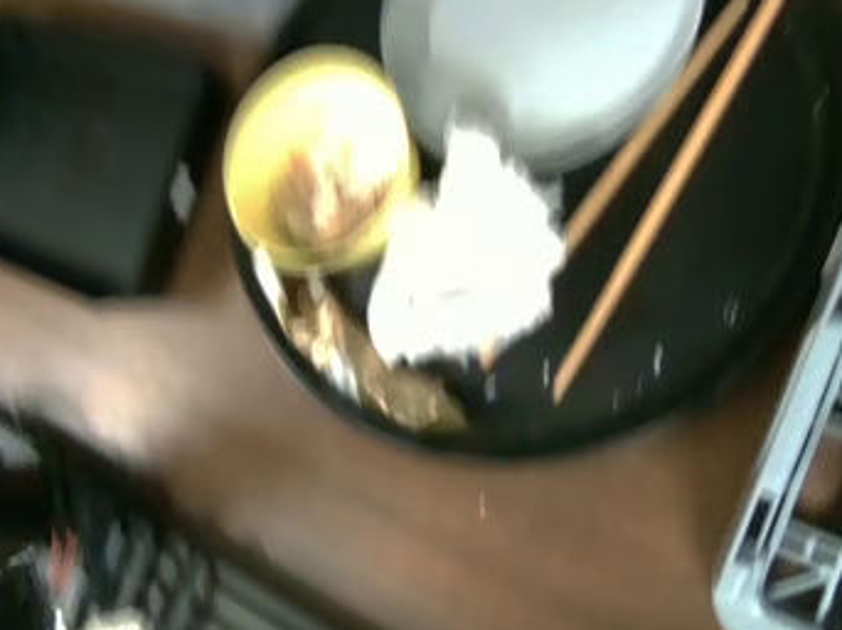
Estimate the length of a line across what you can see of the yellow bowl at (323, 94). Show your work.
Real size ≈ 11.7 cm
Edges: (225, 190), (406, 133)
Size in pixels = √((406 − 225)² + (190 − 133)²) = 190 px
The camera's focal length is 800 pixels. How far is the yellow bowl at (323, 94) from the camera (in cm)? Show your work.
Depth = focal length × real size / size in pixels = 800 × 11.7 / 190 = 49.3 cm
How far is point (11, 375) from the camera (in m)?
0.605
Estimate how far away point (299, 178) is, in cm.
50.3
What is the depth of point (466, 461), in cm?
42.2
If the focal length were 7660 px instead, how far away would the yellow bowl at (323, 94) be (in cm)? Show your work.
Depth = focal length × real size / size in pixels = 7660 × 11.7 / 190 = 471.7 cm
